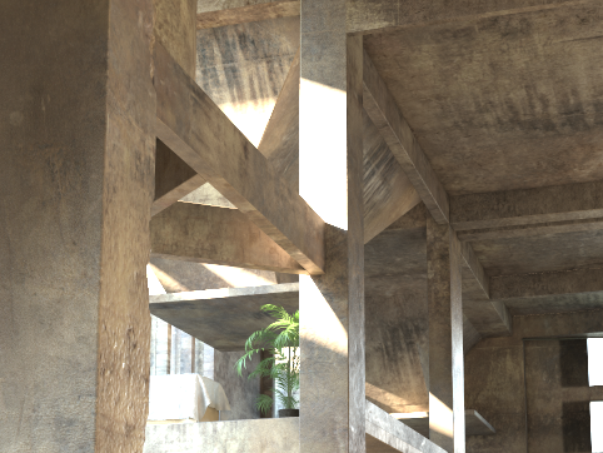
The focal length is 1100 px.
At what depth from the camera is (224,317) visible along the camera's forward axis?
1720cm

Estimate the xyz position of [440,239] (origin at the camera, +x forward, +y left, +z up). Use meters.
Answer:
(20.88, -2.63, -0.24)

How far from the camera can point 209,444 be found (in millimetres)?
13623

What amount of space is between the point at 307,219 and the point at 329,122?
1.66 m

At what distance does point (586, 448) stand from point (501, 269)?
6038 mm

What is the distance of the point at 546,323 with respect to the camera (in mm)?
28938

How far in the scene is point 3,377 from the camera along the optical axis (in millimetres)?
6336

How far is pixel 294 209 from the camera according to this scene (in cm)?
1254

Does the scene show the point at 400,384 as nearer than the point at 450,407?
No

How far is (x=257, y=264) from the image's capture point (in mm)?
13107

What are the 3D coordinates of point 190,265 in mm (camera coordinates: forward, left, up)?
(16737, 1644, -603)

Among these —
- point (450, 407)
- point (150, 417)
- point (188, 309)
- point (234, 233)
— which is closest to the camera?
point (234, 233)

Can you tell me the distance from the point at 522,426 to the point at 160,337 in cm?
1289

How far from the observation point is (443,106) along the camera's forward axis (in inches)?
691

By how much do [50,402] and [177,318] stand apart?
36.5 ft

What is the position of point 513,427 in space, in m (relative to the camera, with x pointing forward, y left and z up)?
(28.30, -5.57, -5.22)

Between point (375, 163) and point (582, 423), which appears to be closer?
point (375, 163)

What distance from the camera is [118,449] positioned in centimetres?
624

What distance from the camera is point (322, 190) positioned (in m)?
13.8

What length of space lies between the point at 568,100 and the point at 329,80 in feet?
15.8

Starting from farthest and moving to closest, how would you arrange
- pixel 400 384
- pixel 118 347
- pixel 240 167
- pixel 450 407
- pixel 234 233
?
pixel 400 384 → pixel 450 407 → pixel 234 233 → pixel 240 167 → pixel 118 347

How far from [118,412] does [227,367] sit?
1540 cm

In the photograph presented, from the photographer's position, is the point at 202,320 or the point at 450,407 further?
the point at 450,407
